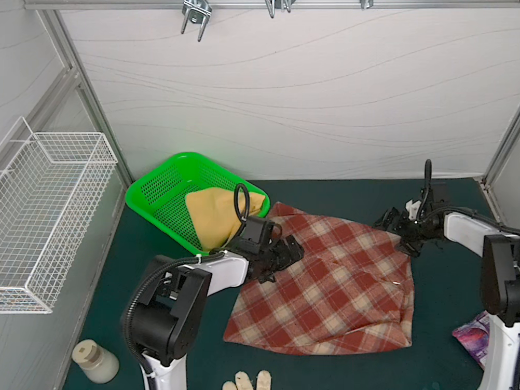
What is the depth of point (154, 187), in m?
1.14
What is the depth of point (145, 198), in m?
1.13
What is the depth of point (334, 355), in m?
0.86
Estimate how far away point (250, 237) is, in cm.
80.8
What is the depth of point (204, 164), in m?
1.18
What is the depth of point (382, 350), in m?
0.86
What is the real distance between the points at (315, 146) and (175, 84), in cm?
43.1
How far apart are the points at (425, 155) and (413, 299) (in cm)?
48.5
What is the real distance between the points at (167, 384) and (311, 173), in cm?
82.3
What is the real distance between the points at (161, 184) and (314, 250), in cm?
51.7
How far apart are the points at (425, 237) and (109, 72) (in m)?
0.90
